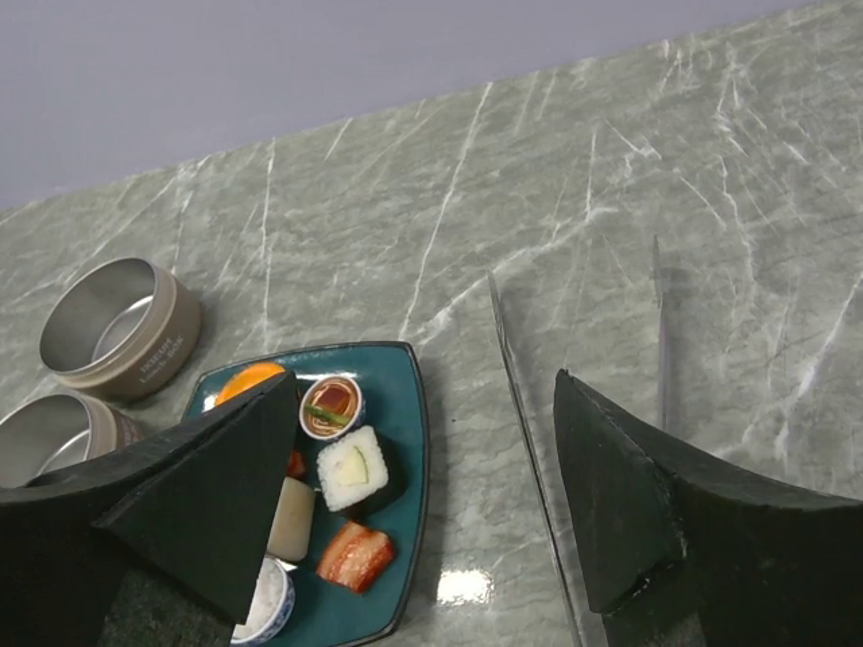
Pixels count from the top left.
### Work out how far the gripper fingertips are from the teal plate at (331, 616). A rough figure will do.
About 19 cm.

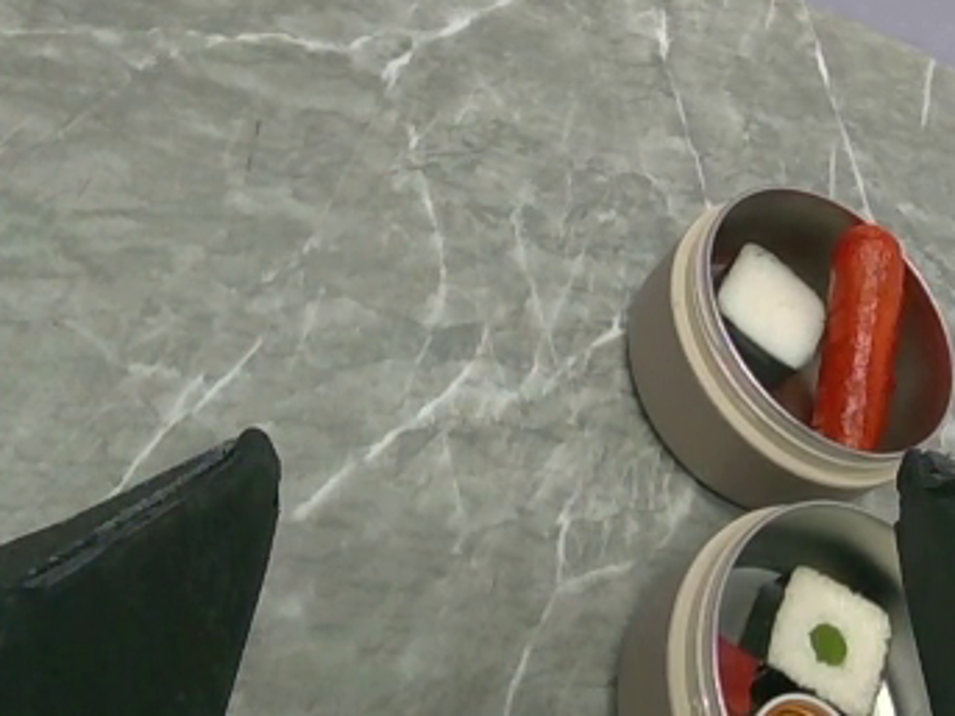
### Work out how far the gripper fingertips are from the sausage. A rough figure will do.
About 27 cm.

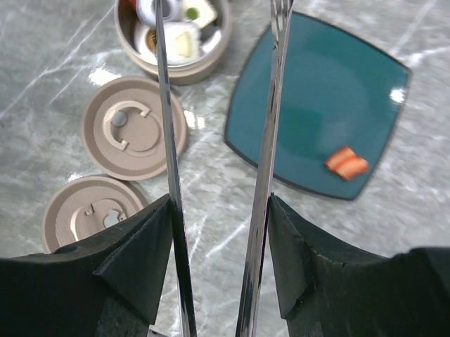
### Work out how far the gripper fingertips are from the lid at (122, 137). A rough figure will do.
About 20 cm.

